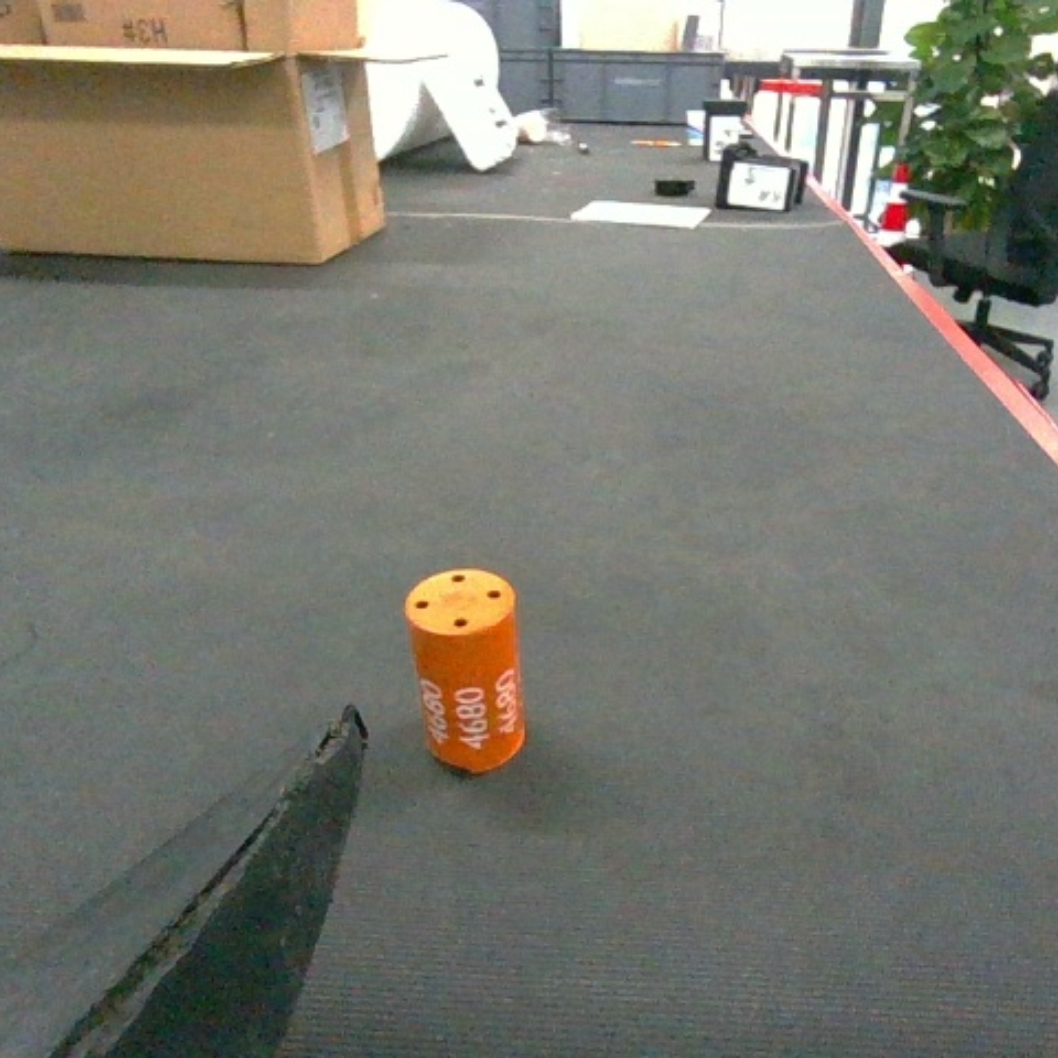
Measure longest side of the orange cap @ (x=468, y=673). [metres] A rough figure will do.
0.09 m
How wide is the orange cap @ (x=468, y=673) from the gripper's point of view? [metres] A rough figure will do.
0.04 m
